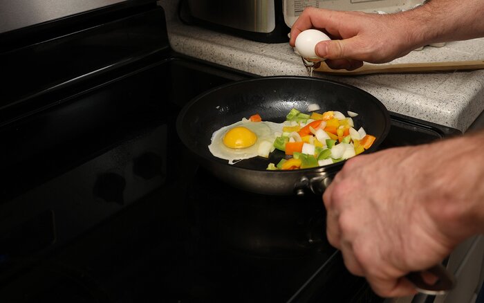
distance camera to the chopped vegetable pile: 949 millimeters
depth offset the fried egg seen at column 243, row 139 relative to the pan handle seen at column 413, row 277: 262 millimeters
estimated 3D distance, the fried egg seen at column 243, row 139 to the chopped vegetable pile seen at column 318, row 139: 95 millimeters
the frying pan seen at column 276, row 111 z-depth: 1036 millimeters
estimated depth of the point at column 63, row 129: 1018 millimeters
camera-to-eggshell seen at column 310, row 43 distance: 1004 millimeters
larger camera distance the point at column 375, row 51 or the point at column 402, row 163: the point at column 375, row 51
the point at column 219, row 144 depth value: 966 millimeters
